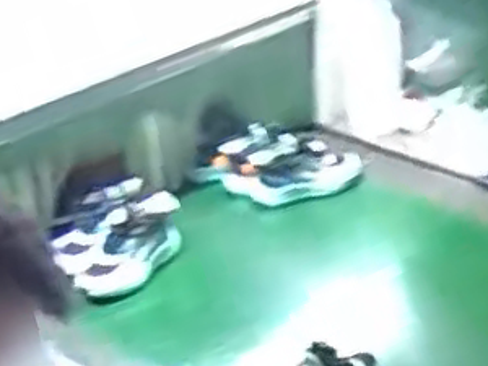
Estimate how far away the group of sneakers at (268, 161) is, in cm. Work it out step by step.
Opposite edges: (209, 155), (358, 182)
True size: about 28.1 cm
Size in pixels = sqrt((358 - 209)^2 + (182 - 155)^2) = 151 px
Focal length: about 940 px
Distance from the camera = focal length * true size / size in pixels = 940 * 28.1 / 151 = 174.9 cm
